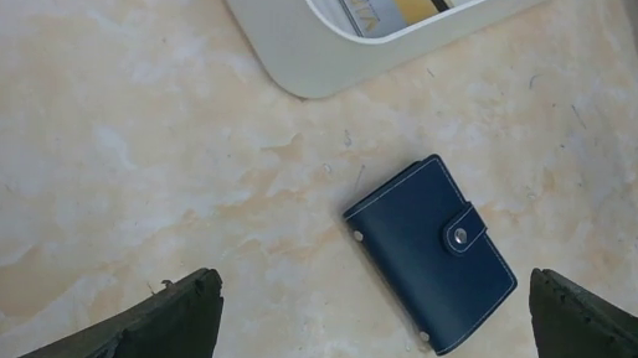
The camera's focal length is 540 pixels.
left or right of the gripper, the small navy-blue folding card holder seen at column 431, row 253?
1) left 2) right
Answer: 2) right
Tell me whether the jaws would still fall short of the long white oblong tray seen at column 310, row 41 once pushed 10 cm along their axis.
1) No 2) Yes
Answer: 2) Yes
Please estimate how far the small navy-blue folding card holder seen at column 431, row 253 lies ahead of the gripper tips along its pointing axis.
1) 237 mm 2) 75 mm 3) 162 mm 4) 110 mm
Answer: 4) 110 mm
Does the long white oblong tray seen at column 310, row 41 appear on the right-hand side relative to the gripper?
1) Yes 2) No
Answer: 2) No
